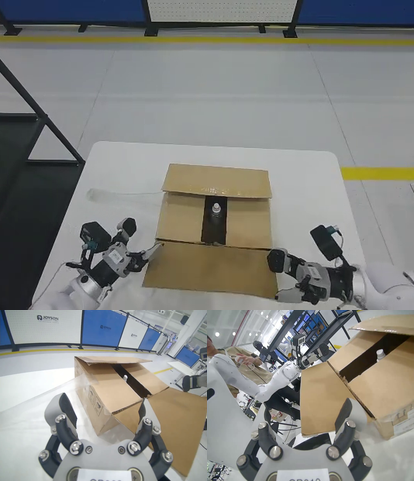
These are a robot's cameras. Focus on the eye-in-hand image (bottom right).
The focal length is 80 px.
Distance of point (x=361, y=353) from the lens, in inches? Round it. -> 9 inches
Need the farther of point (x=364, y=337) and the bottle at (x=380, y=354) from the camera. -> point (x=364, y=337)
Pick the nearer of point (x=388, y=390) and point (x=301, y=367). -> point (x=388, y=390)
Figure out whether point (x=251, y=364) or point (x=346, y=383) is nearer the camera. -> point (x=346, y=383)
